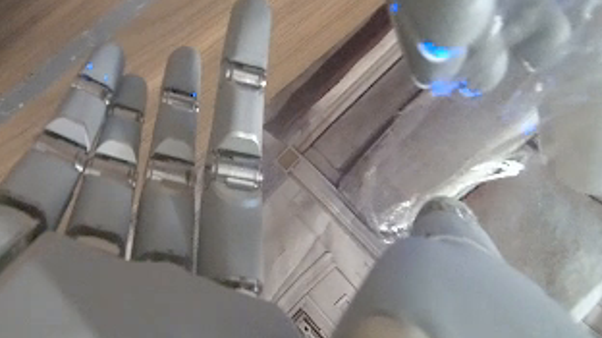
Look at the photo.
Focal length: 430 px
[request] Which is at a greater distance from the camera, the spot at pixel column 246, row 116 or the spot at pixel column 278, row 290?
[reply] The spot at pixel column 278, row 290
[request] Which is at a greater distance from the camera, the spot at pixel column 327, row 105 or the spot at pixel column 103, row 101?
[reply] The spot at pixel column 327, row 105
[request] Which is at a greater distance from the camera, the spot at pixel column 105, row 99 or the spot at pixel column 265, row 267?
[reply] The spot at pixel column 265, row 267
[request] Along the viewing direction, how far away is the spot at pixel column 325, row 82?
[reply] 565 millimetres
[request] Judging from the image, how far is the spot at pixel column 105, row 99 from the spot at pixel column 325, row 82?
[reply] 453 millimetres
